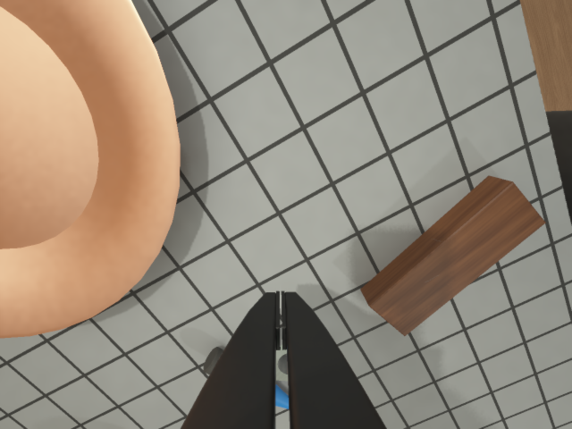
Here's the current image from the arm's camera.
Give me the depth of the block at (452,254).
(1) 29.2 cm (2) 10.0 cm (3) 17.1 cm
(3) 17.1 cm
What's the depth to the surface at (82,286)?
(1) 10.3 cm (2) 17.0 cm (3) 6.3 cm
(2) 17.0 cm
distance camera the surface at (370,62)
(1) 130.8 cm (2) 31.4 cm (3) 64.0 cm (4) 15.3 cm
(4) 15.3 cm
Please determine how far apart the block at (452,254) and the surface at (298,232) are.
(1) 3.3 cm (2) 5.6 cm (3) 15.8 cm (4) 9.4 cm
(4) 9.4 cm
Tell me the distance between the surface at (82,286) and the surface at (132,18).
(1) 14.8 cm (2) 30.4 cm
(1) 14.8 cm
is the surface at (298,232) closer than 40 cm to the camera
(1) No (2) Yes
(2) Yes
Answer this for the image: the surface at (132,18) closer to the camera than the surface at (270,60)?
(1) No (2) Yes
(2) Yes
